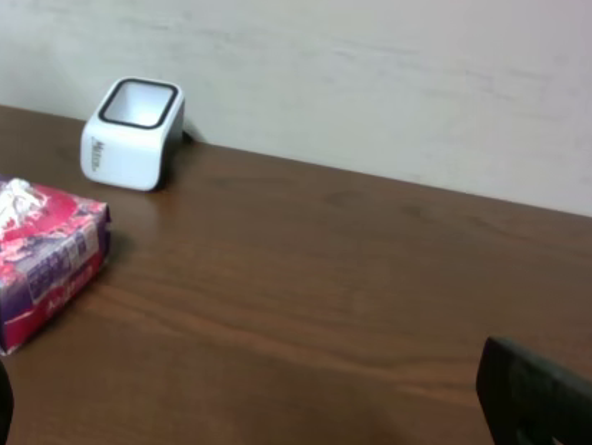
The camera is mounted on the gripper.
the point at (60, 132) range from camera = 56.4 cm
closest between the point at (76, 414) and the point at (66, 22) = the point at (76, 414)
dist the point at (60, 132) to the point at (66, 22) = 13.8 cm
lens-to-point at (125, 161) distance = 45.8 cm
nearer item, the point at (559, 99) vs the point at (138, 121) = the point at (138, 121)
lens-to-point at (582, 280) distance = 48.4 cm
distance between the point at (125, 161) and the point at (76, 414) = 27.3 cm
